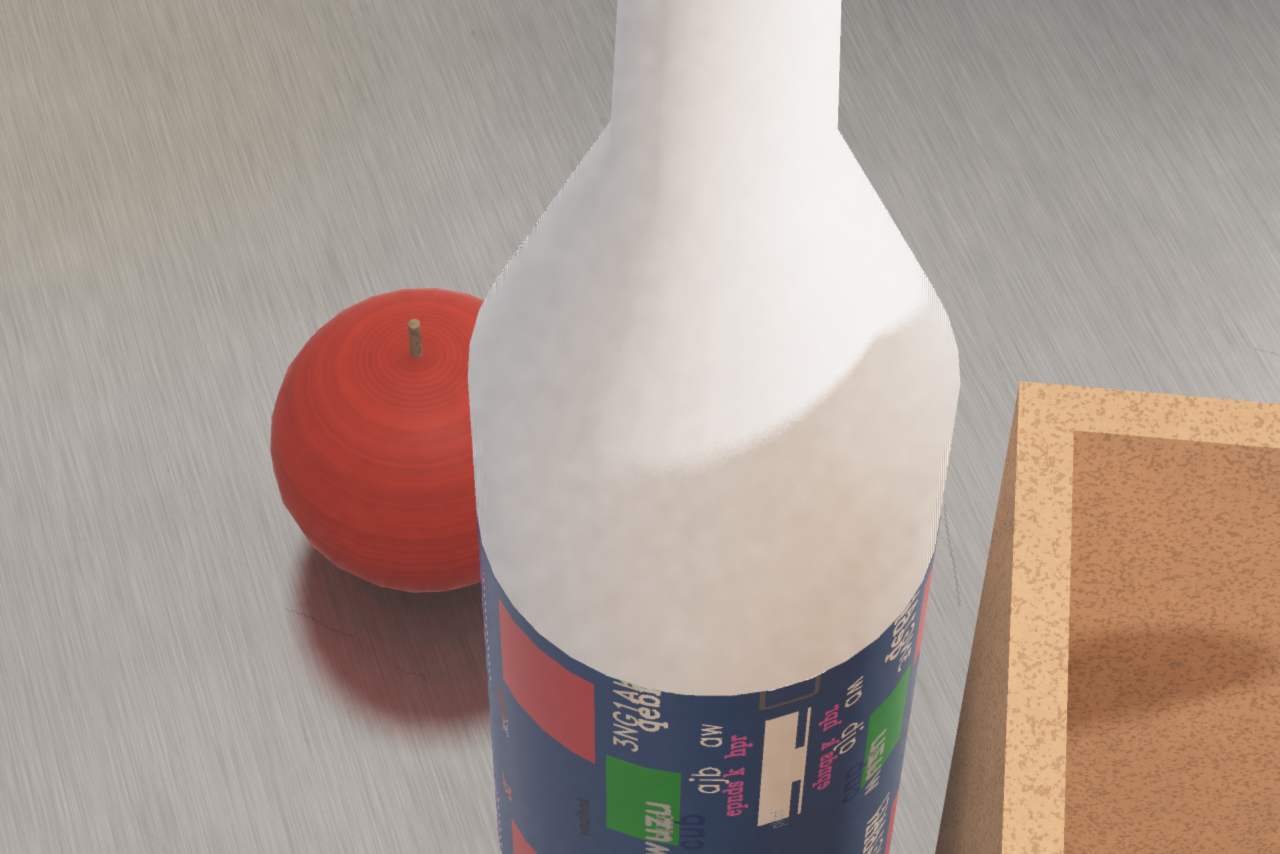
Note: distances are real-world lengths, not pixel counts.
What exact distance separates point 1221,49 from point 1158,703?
0.328 meters

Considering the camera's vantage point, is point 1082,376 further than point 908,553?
Yes

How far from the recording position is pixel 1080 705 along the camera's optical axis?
470 millimetres

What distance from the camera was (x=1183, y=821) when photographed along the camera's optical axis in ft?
1.626

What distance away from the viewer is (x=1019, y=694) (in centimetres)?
38.7

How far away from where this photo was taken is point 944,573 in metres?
0.662

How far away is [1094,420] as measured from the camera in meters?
0.414

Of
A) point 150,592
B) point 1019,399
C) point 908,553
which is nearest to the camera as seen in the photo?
point 1019,399

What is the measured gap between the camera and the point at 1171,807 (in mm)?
492

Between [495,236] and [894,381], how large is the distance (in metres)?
0.292

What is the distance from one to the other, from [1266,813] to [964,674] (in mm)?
160

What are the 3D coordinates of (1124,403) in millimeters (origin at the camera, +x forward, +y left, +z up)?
(415, -67, 3)

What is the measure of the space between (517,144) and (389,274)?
0.051m

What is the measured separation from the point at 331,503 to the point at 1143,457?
245 mm

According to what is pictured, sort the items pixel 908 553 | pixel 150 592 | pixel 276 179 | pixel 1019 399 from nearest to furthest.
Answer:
pixel 1019 399
pixel 908 553
pixel 150 592
pixel 276 179

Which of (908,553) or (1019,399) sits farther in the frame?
(908,553)

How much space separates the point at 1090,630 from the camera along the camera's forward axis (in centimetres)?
45.2

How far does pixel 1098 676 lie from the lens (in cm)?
46.2

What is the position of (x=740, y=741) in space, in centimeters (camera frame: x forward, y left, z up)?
(48.0, -1.6, -5.1)

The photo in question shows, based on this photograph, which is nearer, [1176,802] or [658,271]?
[658,271]

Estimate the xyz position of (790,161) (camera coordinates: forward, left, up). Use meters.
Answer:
(0.404, -0.020, 0.036)

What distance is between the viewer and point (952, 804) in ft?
1.604

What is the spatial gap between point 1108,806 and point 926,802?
0.446ft
